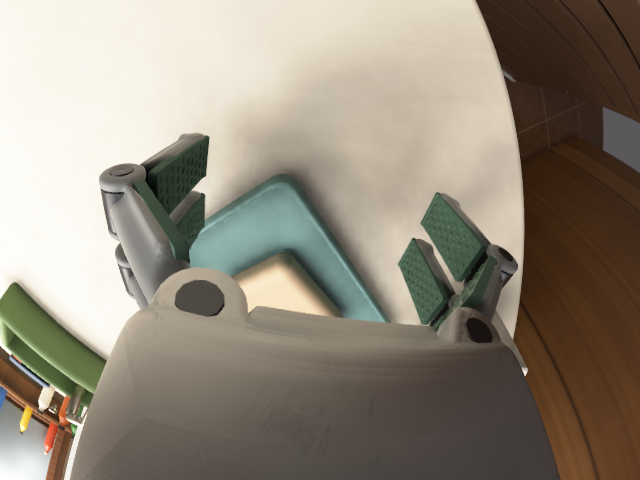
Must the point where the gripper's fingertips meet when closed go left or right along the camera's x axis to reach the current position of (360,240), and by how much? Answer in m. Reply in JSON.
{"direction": "right", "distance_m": 0.029}

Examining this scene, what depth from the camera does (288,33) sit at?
0.10 meters

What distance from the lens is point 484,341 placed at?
4.5cm

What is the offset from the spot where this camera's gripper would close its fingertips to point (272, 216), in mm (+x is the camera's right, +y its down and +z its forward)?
(-28, 2, 34)

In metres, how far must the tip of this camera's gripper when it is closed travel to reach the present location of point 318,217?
0.03

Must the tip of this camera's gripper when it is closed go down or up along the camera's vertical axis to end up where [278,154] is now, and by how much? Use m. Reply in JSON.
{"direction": "up", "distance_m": 0.032}

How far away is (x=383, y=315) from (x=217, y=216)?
15.1 cm

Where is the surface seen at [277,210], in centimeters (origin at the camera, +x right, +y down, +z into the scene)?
(-2.6, -1.8, 16.0)

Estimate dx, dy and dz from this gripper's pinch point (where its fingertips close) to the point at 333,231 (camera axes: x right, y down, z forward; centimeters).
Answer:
(1.0, 1.1, 4.6)

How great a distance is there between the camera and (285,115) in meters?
0.13

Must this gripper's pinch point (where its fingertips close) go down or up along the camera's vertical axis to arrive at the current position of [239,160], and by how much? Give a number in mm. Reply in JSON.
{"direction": "up", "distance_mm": 30}

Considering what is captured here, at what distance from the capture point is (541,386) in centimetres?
42.5

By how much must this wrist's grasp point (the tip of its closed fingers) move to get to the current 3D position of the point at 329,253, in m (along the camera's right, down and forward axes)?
(0.008, 0.026, 0.054)

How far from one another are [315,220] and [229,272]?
0.284ft

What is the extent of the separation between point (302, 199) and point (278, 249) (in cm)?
5.1

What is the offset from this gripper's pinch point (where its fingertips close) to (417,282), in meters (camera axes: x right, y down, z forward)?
(0.052, 0.038, -0.001)

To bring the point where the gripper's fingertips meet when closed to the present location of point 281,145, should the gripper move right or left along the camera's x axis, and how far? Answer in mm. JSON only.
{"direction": "left", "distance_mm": 20}

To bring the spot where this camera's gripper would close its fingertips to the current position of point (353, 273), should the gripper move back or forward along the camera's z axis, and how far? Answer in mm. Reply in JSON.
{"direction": "forward", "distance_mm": 46}

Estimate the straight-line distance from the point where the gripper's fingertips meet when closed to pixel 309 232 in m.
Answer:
0.04

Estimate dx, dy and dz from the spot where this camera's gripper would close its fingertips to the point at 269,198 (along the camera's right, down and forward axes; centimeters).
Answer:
(-2.9, -0.9, 2.7)
